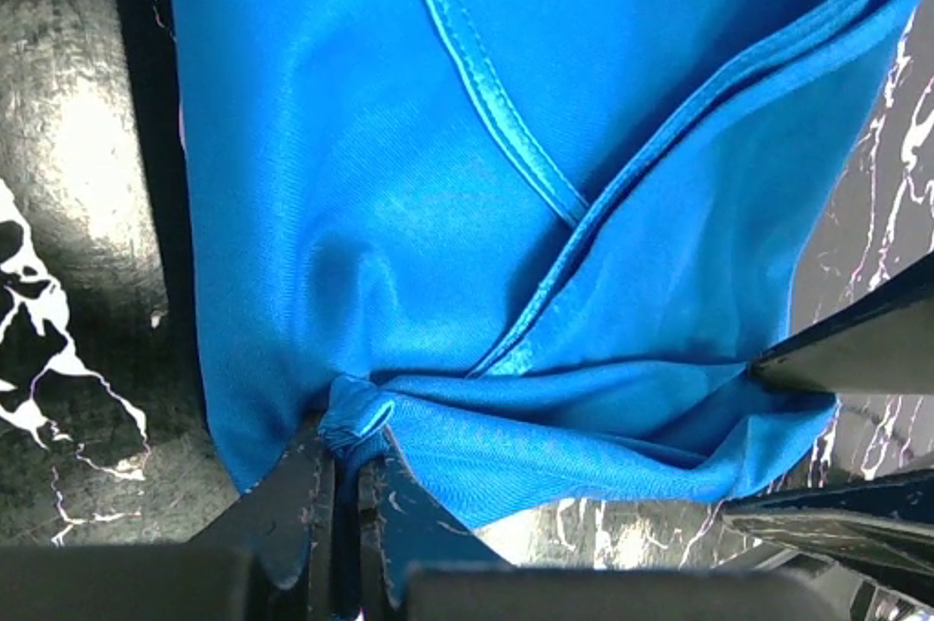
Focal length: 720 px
<question>Sideways adjustment for the napkin seen at (507, 134)?</question>
<answer>right by 3.5 cm</answer>
<question>How far are the pincers' tips from the cloth seen at (364, 411)?</question>
<answer>about 1.3 cm</answer>
<question>I need the approach-axis distance from the fingertips to the napkin seen at (507, 134).</question>
<answer>about 6.0 cm</answer>
